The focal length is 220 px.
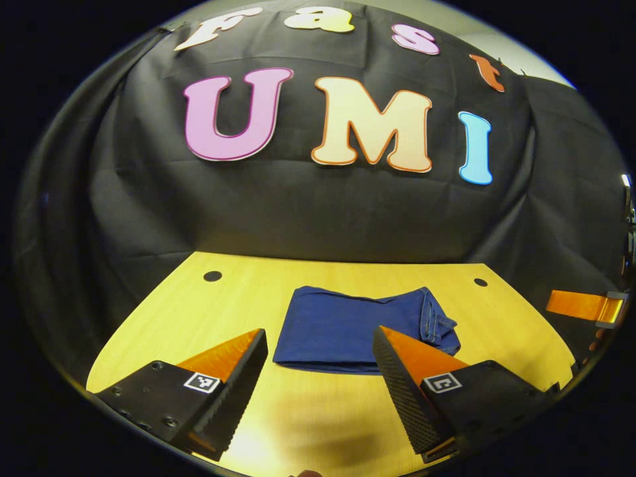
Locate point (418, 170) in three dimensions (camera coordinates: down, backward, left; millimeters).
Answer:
(-216, -516, -277)

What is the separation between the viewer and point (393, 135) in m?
0.481

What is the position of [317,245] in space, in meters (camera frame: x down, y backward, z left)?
(0.024, -0.641, 0.003)

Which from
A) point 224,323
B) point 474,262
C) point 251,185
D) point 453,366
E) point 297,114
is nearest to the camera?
point 453,366

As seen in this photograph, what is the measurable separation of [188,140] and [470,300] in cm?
97.3

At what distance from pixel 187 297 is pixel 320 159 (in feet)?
1.724

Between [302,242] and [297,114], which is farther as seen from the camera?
[302,242]

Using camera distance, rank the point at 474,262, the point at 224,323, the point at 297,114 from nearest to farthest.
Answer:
1. the point at 224,323
2. the point at 297,114
3. the point at 474,262

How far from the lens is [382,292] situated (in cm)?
53.1

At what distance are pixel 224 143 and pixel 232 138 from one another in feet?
0.083

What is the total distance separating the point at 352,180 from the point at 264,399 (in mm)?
578

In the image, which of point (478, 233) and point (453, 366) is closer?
point (453, 366)

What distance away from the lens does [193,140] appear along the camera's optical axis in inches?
18.55

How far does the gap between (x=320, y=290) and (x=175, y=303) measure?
371 mm

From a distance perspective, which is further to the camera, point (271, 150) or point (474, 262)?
point (474, 262)

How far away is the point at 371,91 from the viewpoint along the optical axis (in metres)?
0.427

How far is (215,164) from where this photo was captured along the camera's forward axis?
0.512 metres

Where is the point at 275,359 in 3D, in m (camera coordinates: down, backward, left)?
(0.231, -0.300, 0.073)

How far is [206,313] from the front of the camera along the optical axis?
0.404 metres

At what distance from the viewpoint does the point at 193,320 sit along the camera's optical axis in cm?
37.3

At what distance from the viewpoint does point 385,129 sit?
47.2 cm

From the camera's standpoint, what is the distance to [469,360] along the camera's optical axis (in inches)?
10.90

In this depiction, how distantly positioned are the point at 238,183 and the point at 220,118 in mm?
224
